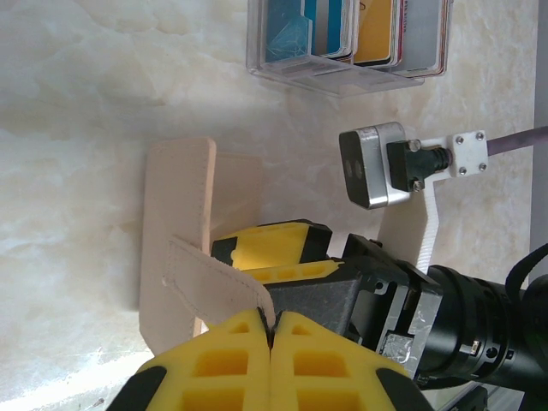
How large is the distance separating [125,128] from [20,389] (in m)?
0.147

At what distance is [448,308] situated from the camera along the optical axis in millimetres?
166

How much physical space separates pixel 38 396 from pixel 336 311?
0.165 meters

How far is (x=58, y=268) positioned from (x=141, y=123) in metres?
0.092

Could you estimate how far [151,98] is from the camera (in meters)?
0.200

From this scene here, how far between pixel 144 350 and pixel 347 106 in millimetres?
246

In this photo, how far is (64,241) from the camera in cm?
17.8

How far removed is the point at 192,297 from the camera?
0.418 feet

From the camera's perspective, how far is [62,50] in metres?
0.172

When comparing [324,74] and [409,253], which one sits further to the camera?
[324,74]

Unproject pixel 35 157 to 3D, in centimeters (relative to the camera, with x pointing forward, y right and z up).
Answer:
(16.9, -11.8, 2.6)

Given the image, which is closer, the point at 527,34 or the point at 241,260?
the point at 241,260

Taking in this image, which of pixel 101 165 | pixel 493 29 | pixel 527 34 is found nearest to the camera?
pixel 101 165

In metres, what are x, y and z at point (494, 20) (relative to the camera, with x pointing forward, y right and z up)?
(0.450, 0.306, 0.255)

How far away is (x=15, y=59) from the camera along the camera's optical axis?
162 mm

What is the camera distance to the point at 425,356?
0.544 ft

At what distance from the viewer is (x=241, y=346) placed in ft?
0.232

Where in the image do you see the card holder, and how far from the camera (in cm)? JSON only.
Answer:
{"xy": [184, 214], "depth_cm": 14.0}
